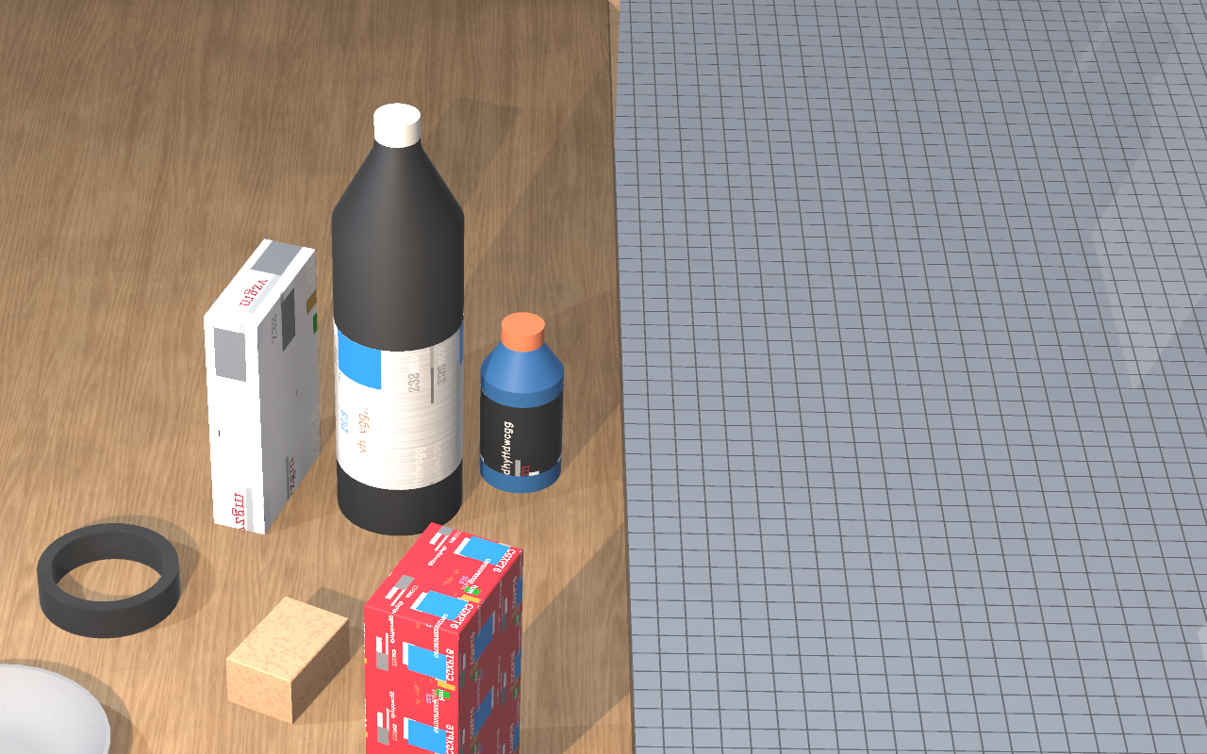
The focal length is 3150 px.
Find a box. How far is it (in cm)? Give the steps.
Location: (288, 660)
Endpoints: (246, 706), (330, 612)
Span in the image = sqrt((330 - 246)^2 + (706 - 612)^2) = 126 px
Real span ≈ 8.3 cm
Depth = focal length * real span / span in the image = 3150 * 8.3 / 126 = 207.5 cm
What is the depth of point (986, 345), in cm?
351.5
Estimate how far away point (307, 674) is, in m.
2.017
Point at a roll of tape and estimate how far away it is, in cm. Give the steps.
Location: (113, 612)
Endpoints: (37, 585), (179, 575)
Span in the image = sqrt((179 - 37)^2 + (585 - 575)^2) = 142 px
Real span ≈ 9.4 cm
Depth = focal length * real span / span in the image = 3150 * 9.4 / 142 = 208.5 cm
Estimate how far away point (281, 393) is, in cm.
215.3
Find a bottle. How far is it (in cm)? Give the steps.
Location: (398, 336)
Endpoints: (334, 319), (463, 319)
Span in the image = 463 - 334 = 129 px
Real span ≈ 8.6 cm
Depth = focal length * real span / span in the image = 3150 * 8.6 / 129 = 210.0 cm
